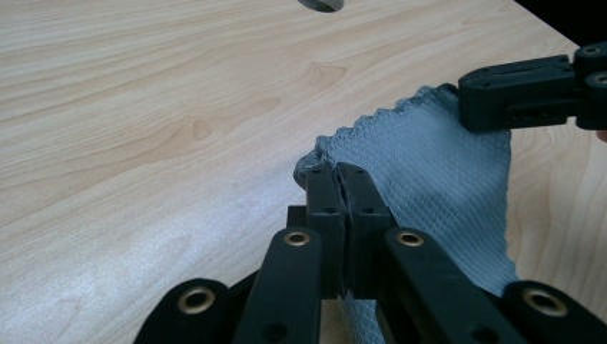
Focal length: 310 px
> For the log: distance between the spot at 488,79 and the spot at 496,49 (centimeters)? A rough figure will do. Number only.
23
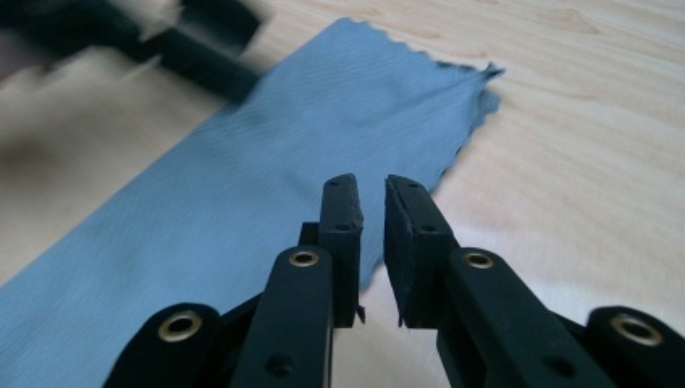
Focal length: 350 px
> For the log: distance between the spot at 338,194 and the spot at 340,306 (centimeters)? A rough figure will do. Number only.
3
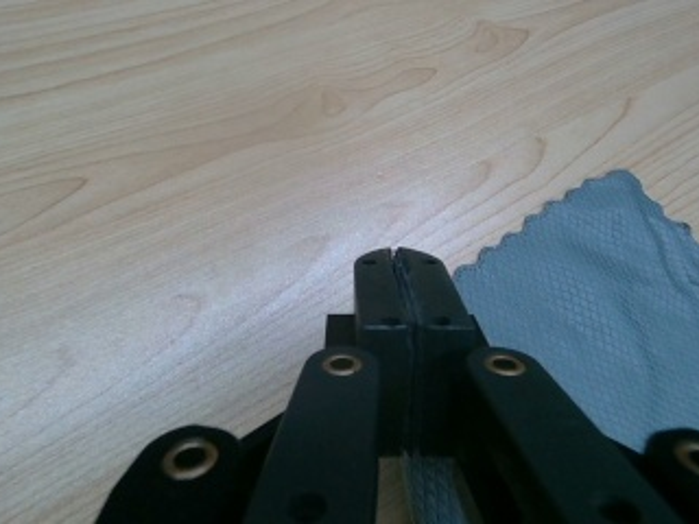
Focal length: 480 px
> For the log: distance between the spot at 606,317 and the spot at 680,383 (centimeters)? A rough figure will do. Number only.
3
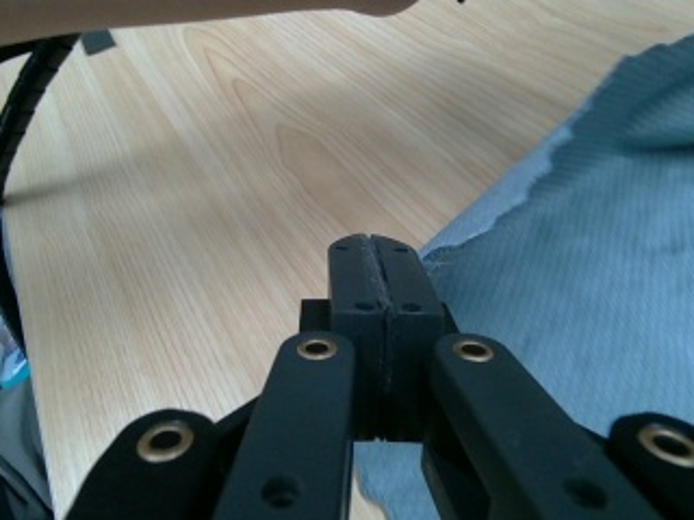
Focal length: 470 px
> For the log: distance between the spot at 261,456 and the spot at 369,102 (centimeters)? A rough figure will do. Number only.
23
